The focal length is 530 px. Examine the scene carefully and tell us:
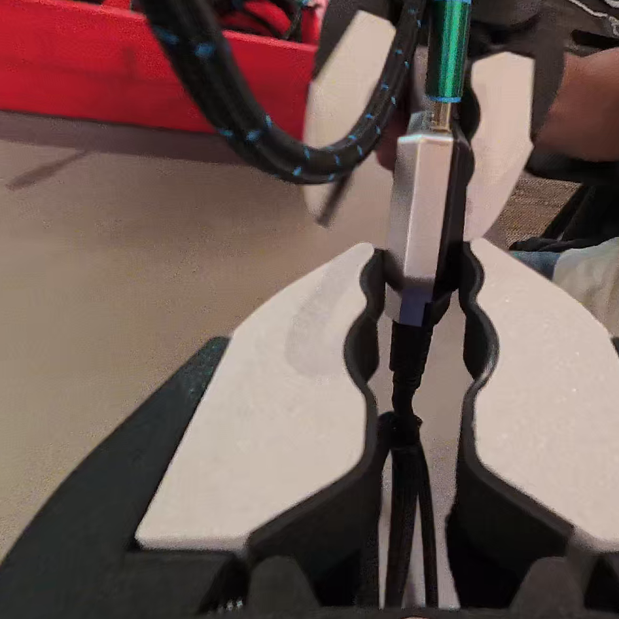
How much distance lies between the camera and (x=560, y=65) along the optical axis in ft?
0.646

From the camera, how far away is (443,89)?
110 millimetres

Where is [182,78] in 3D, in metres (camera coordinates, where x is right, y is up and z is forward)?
(-0.014, 0.028, 0.066)

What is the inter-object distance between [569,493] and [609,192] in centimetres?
63.1

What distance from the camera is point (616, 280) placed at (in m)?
0.483

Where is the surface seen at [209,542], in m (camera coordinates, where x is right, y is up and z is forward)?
(-0.011, -0.027, 0.068)

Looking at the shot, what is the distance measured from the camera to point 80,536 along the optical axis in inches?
2.80

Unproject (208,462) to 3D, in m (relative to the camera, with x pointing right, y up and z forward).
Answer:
(-0.012, -0.020, 0.077)

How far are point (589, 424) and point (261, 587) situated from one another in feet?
0.157

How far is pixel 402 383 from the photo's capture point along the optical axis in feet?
0.463

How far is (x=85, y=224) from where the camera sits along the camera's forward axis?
15.34 inches

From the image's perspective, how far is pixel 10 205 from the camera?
0.388 metres

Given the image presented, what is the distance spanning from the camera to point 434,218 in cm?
11.6

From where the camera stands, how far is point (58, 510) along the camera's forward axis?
7.5 centimetres
